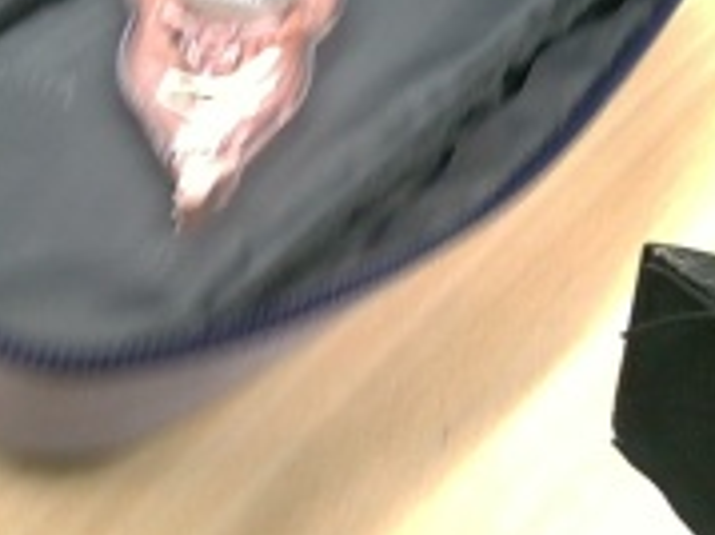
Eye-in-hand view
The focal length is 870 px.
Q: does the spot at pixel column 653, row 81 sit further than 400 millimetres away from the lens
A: Nope
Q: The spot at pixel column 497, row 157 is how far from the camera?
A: 164 millimetres
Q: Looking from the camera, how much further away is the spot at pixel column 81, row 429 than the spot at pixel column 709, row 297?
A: 56 millimetres
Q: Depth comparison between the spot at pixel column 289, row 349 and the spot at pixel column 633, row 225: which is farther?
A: The spot at pixel column 633, row 225
